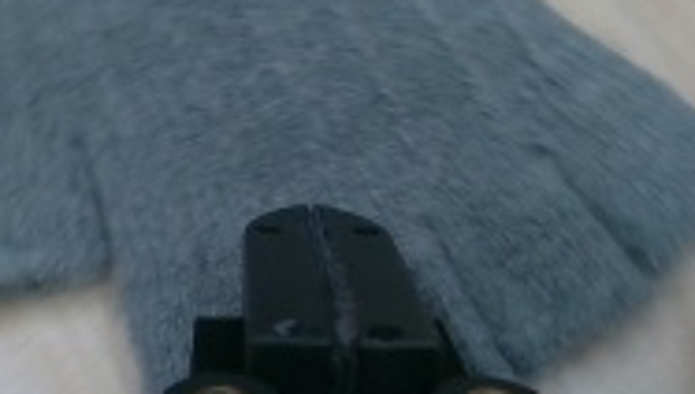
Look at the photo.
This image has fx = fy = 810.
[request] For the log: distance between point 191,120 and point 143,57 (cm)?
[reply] My estimate is 2.9 cm.
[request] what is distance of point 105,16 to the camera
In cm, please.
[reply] Maybe 13.9 cm.
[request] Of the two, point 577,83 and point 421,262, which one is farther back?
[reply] I'd go with point 577,83.
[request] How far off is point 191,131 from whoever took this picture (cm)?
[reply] 11.1 cm, roughly.
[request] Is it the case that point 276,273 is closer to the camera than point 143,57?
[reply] Yes
